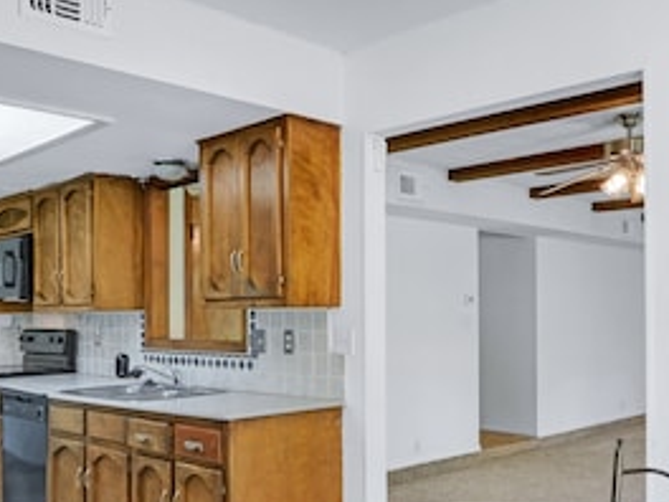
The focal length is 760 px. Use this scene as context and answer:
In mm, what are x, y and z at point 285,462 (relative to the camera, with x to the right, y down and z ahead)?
(-203, 899, 3182)

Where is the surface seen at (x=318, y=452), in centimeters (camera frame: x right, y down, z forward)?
(-7, 89, 330)

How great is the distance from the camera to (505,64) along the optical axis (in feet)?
9.06

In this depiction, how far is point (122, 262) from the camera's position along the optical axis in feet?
15.2

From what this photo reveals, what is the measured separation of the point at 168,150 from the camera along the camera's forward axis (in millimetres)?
3931

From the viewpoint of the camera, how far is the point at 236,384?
4051mm

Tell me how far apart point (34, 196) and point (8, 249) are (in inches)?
15.9

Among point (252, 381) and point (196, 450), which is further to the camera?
point (252, 381)

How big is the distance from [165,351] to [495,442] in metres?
3.48

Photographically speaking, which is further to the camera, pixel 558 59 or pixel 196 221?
pixel 196 221

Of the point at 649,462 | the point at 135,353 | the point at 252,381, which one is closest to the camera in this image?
the point at 649,462

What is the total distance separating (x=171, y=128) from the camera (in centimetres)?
345

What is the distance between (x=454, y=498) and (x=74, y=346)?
2882mm

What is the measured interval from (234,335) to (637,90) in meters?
2.30

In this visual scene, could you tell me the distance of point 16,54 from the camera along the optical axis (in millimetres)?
2512

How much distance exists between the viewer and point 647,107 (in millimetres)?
2336

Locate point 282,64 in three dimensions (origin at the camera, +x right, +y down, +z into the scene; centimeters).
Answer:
(-20, -74, 318)

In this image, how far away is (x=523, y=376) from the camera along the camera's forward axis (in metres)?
7.04

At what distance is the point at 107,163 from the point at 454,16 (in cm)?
222

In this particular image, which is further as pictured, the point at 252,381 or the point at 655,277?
the point at 252,381

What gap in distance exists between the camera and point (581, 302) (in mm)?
7516

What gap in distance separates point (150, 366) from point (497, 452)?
10.6 feet

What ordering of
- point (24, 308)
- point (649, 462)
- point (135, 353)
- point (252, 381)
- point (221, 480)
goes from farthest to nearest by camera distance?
point (24, 308) > point (135, 353) > point (252, 381) > point (221, 480) > point (649, 462)
